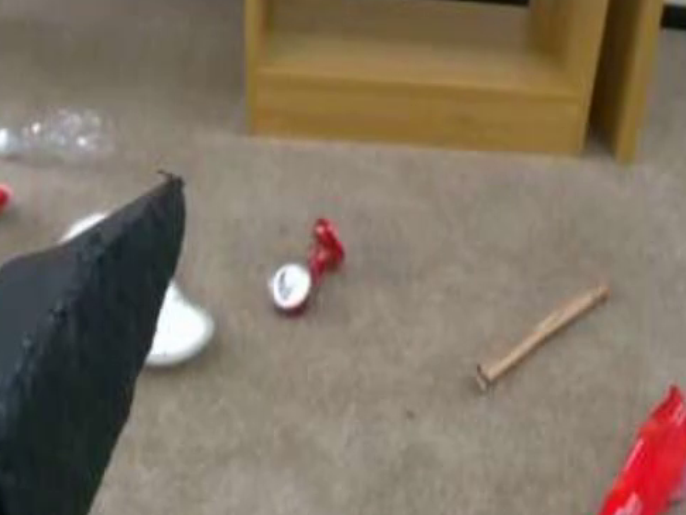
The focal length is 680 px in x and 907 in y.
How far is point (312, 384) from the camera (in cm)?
74.8
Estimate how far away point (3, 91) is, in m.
1.163
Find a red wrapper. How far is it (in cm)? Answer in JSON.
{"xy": [650, 481], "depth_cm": 65.5}
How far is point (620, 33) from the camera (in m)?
1.190
